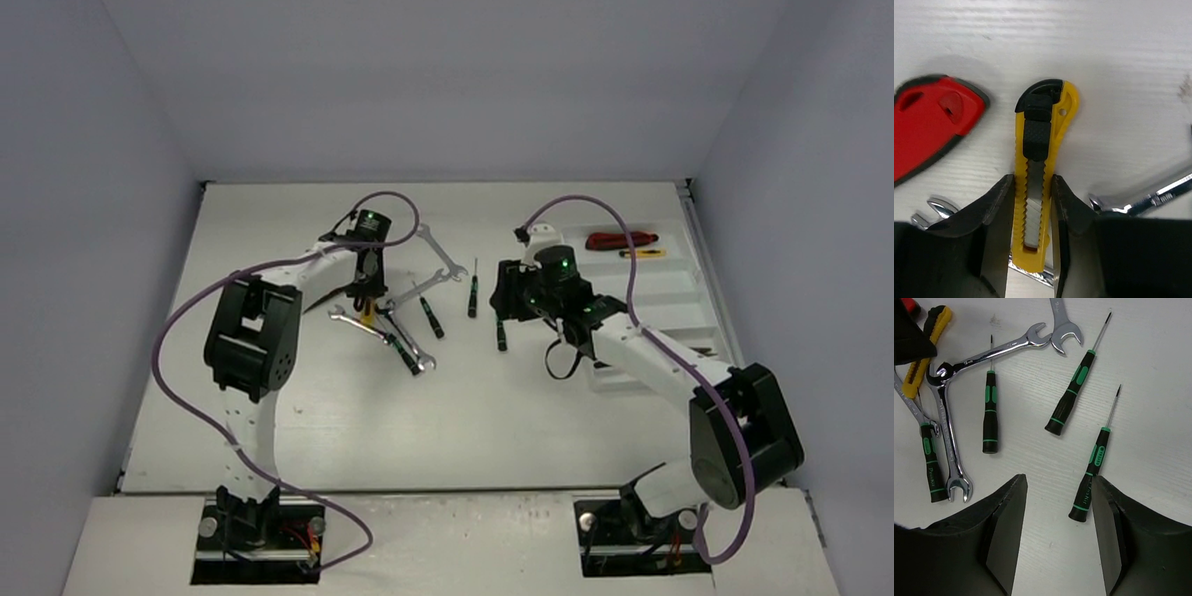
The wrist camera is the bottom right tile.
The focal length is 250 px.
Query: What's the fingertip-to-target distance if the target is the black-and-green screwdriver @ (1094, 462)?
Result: 10.2 centimetres.
